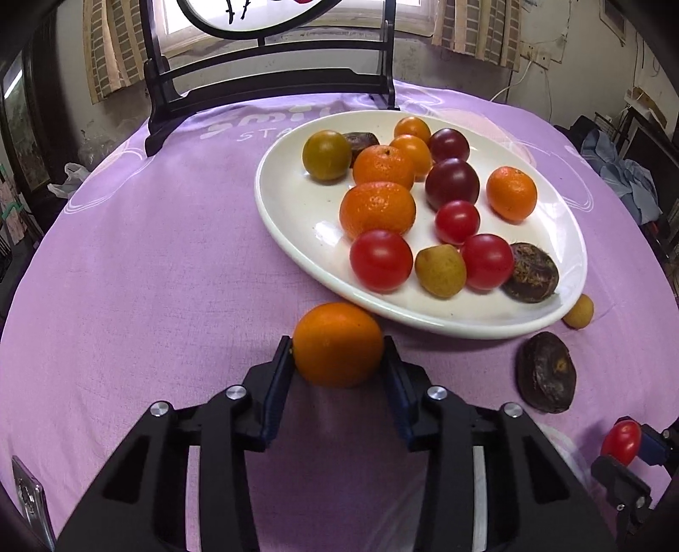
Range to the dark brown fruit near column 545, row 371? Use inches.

3.7

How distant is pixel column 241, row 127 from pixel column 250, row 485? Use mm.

343

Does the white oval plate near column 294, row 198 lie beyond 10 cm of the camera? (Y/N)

Y

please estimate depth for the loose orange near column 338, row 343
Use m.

0.097

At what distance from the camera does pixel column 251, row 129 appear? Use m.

0.260

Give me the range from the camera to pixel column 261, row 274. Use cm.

15.0

